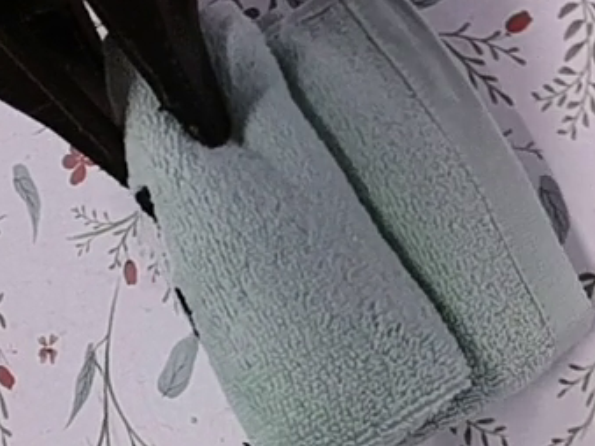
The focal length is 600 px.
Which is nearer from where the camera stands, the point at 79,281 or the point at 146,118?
the point at 146,118

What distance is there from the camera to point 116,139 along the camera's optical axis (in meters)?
0.155

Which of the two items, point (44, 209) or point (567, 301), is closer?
point (567, 301)

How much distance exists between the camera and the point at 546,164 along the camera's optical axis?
16.5 centimetres

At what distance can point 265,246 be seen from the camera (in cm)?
13.6

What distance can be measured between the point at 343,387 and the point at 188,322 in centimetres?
7.8

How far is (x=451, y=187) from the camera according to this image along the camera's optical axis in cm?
15.2

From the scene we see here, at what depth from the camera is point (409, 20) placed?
17.1 cm

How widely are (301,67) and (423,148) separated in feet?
0.144

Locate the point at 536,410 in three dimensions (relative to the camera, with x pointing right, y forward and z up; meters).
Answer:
(0.067, 0.155, -0.053)

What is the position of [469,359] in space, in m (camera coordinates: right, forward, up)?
(0.043, 0.144, -0.034)

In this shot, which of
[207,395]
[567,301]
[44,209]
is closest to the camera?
[567,301]

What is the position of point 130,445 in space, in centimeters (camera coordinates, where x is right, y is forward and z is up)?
(-5.8, 18.8, -7.3)

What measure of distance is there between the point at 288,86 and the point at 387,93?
2.8cm

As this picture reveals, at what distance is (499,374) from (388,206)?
0.052 metres

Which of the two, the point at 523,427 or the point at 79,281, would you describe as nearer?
the point at 523,427

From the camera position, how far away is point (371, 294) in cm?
13.2

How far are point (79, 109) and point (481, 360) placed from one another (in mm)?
121

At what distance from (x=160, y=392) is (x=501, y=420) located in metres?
0.107

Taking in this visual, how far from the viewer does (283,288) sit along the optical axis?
0.433 ft

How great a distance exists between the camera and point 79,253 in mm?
204

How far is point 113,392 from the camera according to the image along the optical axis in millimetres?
192

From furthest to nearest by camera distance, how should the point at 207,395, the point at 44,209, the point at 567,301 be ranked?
the point at 44,209 > the point at 207,395 > the point at 567,301
